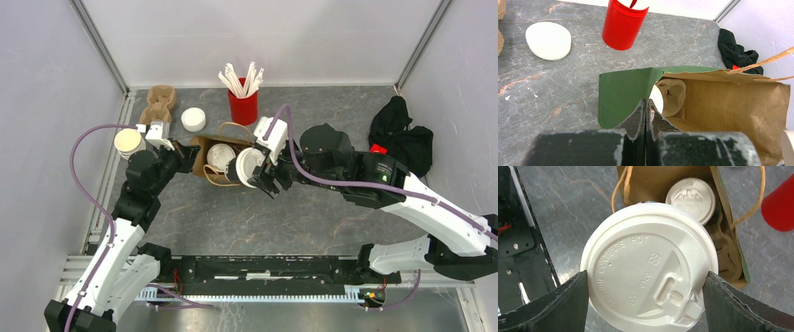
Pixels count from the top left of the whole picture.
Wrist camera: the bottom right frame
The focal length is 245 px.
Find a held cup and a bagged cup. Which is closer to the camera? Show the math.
Held cup: pixel (649, 262), depth ≈ 14.4 cm
Bagged cup: pixel (690, 199), depth ≈ 40.2 cm
Depths: 14.4 < 40.2
Closer to the camera: held cup
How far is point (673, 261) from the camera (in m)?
0.14
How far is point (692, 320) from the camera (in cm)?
15.4
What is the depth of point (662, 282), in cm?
14.8
